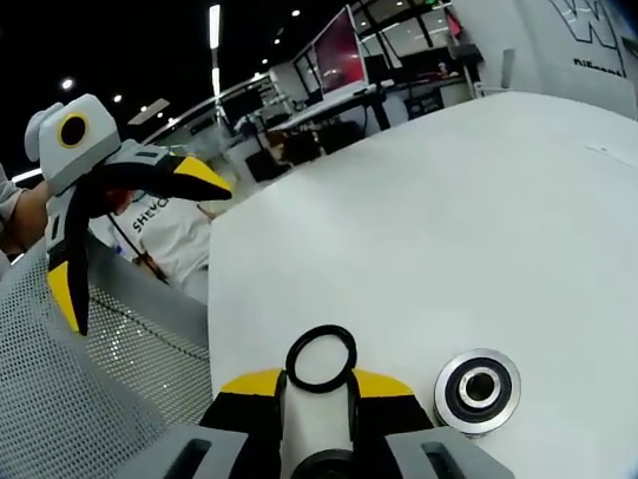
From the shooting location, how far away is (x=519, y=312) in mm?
111

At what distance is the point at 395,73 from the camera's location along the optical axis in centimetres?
198.0

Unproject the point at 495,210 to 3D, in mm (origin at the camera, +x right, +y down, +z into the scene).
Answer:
(165, -28, 189)

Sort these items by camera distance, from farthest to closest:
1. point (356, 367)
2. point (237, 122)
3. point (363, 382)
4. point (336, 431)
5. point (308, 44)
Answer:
point (308, 44) → point (237, 122) → point (356, 367) → point (336, 431) → point (363, 382)

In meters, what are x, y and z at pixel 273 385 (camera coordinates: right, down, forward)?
(-0.019, 0.059, 0.087)

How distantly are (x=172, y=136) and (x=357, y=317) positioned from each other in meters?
5.010

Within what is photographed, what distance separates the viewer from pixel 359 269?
0.203 meters

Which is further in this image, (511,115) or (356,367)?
(511,115)

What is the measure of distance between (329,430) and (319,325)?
0.078m

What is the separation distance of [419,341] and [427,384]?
28mm

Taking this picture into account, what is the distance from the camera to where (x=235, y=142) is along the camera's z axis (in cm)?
338.2

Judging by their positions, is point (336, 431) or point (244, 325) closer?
point (336, 431)

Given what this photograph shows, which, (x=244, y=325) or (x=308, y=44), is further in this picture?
(x=308, y=44)

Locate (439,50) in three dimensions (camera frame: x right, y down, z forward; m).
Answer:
(1.254, -1.985, 1.805)

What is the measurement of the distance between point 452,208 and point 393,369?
0.549 ft

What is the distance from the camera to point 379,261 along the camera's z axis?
0.201m

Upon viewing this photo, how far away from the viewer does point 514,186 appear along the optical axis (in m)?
0.203

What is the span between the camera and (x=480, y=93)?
5.189 ft

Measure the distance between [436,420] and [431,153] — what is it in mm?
360

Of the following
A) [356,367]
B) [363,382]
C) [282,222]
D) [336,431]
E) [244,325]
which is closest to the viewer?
[363,382]

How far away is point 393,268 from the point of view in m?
0.188

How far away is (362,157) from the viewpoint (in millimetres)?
443

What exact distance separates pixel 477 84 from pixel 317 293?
2.427m
